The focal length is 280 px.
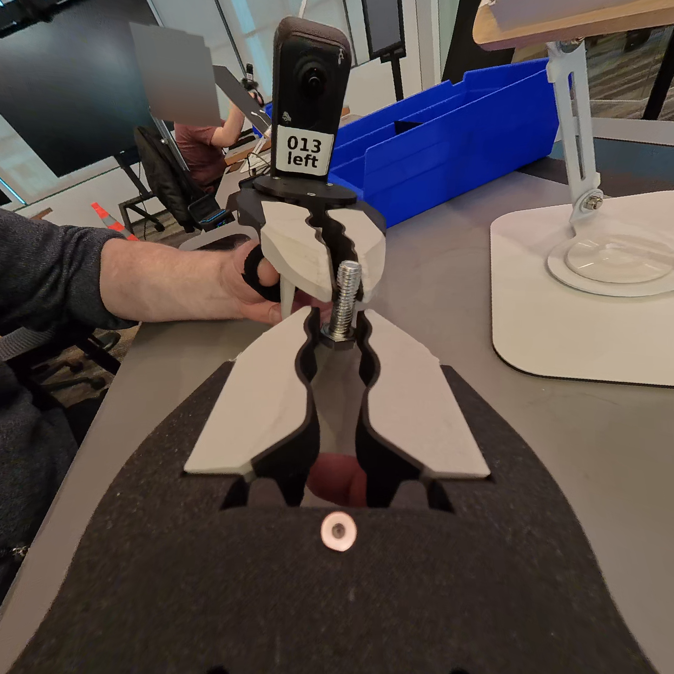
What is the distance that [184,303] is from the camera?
0.32 m

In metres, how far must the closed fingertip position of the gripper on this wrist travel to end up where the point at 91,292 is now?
0.35

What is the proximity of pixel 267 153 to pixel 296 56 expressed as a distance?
62.41 inches

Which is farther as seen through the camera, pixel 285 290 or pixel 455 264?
pixel 455 264

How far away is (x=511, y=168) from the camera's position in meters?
0.39

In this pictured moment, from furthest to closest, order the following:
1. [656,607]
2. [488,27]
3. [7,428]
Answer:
1. [7,428]
2. [488,27]
3. [656,607]

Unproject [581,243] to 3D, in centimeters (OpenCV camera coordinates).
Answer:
(20.5, -7.8, 23.7)

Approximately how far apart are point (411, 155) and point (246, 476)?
378 millimetres

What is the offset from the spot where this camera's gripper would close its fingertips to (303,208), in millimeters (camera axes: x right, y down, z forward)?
(-21, -66, 28)

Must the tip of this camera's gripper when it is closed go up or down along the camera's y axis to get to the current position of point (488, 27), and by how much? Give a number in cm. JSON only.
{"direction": "up", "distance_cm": 22.3}

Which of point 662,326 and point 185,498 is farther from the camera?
point 662,326

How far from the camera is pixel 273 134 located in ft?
0.64

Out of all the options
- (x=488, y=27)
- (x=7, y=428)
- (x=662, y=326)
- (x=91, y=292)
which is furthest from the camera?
(x=91, y=292)

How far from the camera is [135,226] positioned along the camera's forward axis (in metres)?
4.13

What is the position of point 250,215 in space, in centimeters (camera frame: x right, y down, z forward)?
(-4.5, -6.4, 14.9)

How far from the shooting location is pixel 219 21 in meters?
3.47

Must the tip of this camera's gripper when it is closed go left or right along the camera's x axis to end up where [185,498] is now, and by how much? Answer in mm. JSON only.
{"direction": "left", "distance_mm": 31}

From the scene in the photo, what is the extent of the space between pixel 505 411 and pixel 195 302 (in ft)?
1.02

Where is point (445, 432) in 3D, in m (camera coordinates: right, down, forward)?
(0.027, 0.024, 0.071)

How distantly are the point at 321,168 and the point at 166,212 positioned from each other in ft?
16.48

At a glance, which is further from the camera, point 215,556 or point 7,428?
point 7,428

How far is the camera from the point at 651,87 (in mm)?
2285

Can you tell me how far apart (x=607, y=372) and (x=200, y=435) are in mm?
218

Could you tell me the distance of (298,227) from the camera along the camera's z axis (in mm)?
143

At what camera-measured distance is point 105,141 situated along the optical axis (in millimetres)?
2825

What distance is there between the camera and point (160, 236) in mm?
3682

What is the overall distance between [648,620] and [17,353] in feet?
1.88
